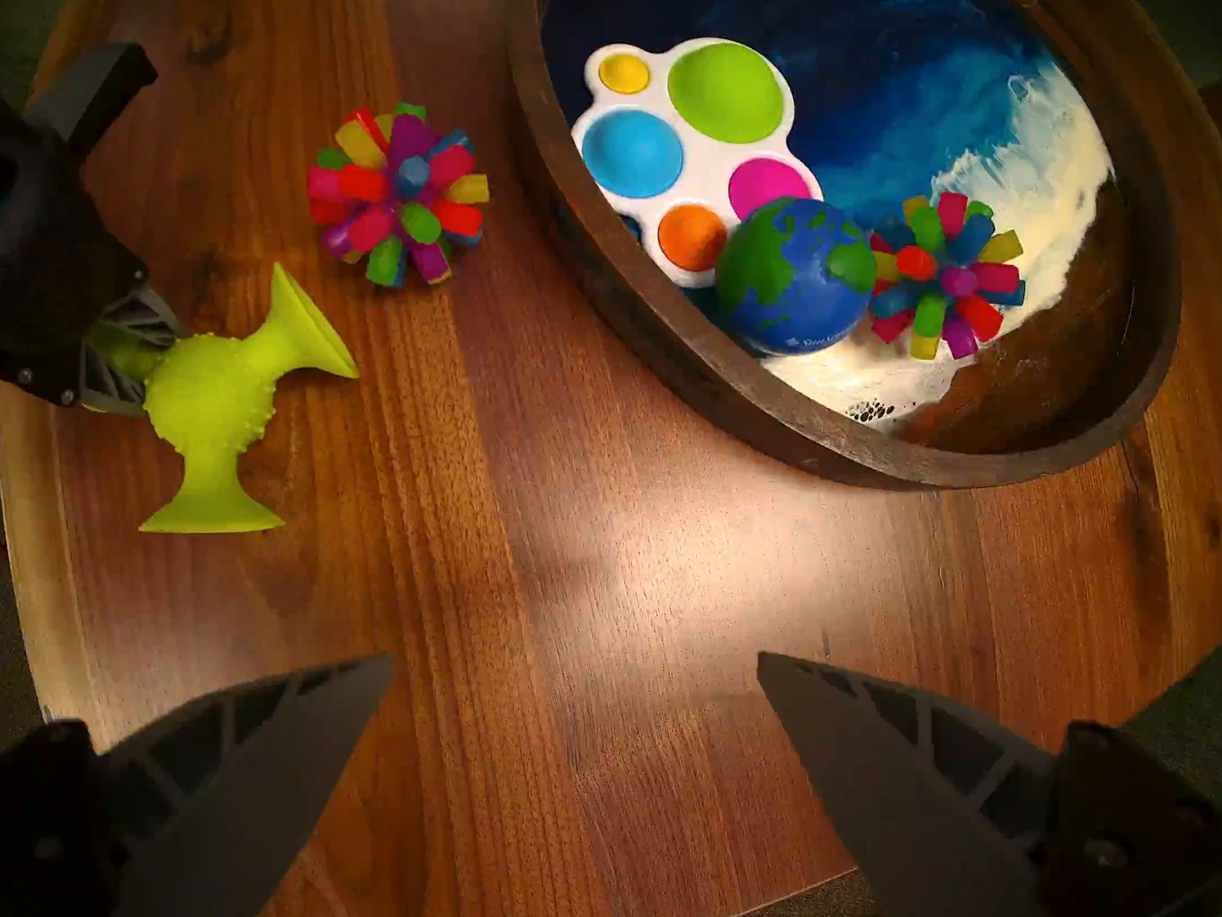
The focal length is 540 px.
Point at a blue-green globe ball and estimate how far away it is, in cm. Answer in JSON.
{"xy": [795, 271], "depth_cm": 19.3}
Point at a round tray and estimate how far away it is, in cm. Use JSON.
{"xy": [1054, 391], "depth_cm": 26.6}
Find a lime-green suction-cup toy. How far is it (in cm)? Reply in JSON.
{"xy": [214, 387], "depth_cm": 20.3}
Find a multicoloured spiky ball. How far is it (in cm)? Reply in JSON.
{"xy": [393, 193], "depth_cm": 19.7}
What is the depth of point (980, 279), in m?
0.199
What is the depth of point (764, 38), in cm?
25.5
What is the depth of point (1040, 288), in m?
0.267
